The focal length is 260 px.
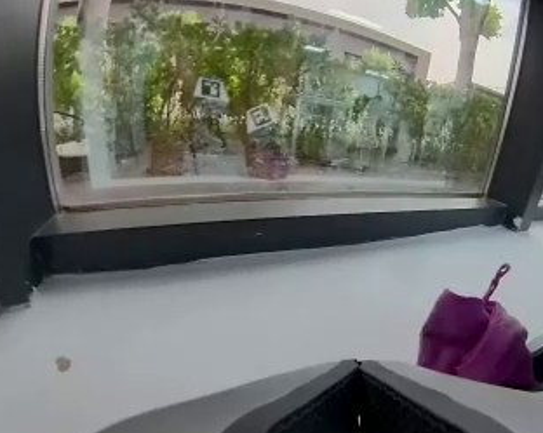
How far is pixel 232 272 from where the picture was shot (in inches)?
12.57

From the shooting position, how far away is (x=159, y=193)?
0.386 m

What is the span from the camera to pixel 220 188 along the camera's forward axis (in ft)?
1.337

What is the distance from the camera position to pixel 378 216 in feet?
1.242

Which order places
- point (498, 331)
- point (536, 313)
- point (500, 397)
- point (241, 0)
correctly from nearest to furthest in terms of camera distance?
point (500, 397), point (498, 331), point (536, 313), point (241, 0)

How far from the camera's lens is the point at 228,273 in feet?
1.037

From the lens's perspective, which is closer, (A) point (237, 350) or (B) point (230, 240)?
(A) point (237, 350)

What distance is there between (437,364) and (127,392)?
0.230m

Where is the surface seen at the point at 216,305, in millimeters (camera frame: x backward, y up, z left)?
(-270, -89, 59)

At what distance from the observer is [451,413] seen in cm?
4.9

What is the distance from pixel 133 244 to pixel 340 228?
266 millimetres

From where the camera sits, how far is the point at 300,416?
64 millimetres

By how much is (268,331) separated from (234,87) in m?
0.322

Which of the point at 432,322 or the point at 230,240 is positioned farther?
the point at 230,240

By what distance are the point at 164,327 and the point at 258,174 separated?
10.16 inches

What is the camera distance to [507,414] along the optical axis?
4.0 centimetres

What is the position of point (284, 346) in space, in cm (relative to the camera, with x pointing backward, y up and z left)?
(-22.2, -11.6, -0.7)

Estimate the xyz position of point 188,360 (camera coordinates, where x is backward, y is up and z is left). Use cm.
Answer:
(-21.0, -11.8, 7.5)

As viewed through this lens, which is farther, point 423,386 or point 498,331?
point 498,331

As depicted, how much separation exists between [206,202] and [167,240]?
84 millimetres

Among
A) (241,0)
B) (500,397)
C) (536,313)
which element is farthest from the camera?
(241,0)

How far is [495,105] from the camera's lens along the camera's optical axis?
1.502 feet

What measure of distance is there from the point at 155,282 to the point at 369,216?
0.976 feet
